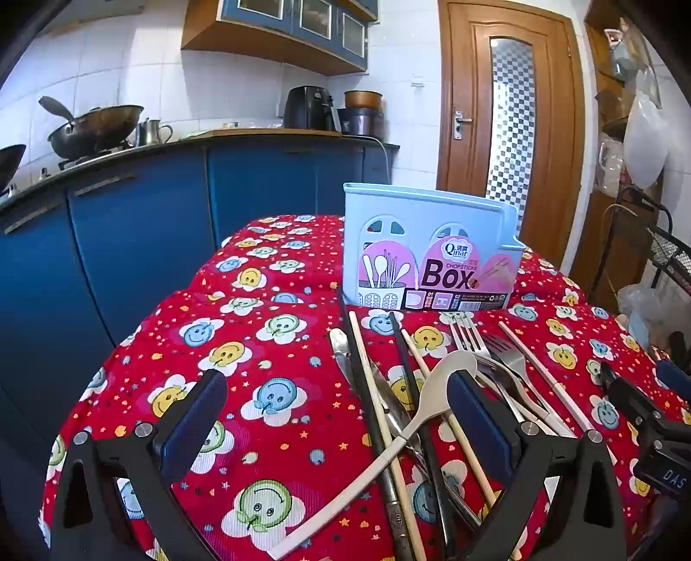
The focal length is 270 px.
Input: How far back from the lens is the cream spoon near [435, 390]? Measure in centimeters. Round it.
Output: 15
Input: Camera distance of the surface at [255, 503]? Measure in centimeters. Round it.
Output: 10
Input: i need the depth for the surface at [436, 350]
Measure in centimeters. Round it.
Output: 20
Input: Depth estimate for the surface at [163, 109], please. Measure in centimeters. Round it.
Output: 71
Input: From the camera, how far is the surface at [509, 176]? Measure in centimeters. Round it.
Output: 116
